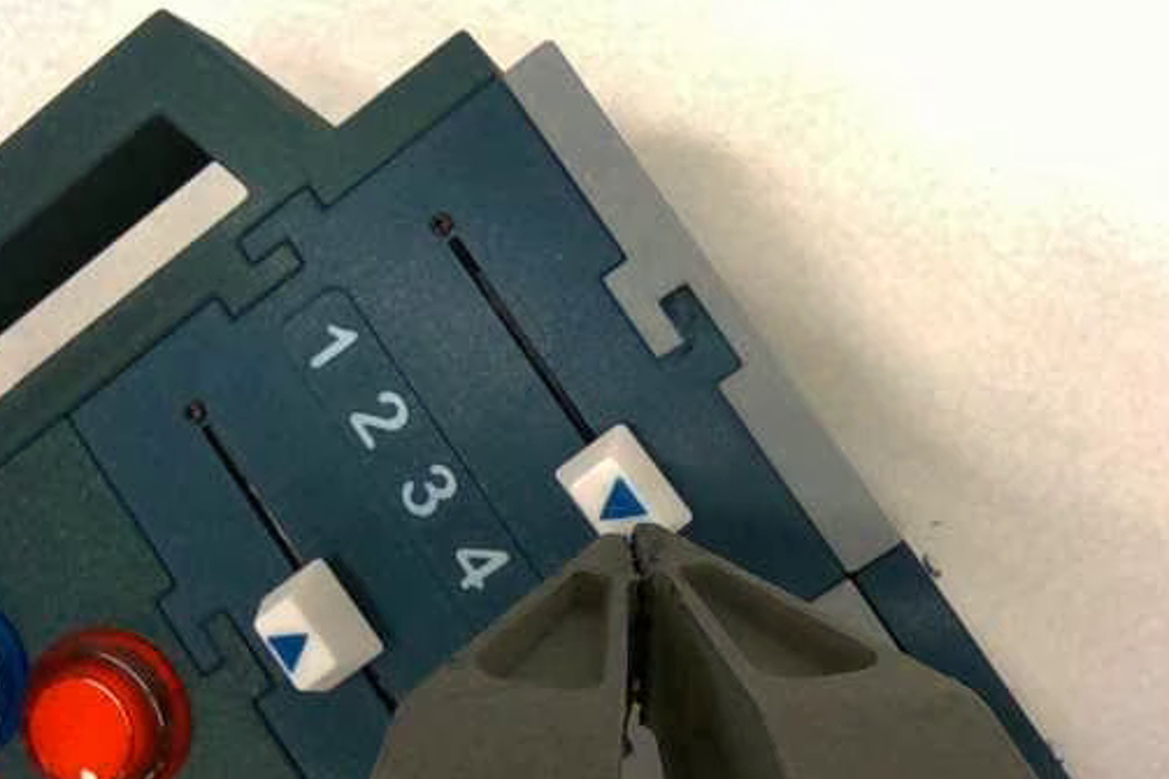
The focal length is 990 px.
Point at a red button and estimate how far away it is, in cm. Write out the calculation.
Position in the image: (105, 691)
Opposite edges: (26, 716), (189, 716)
Apparent size = 189 − 26 = 163 px
Physical size ≈ 2.8 cm
Depth = focal length × physical size ÷ apparent size = 990 × 2.8 ÷ 163 = 17.0 cm
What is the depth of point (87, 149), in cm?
17.7
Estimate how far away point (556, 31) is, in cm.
24.9
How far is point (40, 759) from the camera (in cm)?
17.5
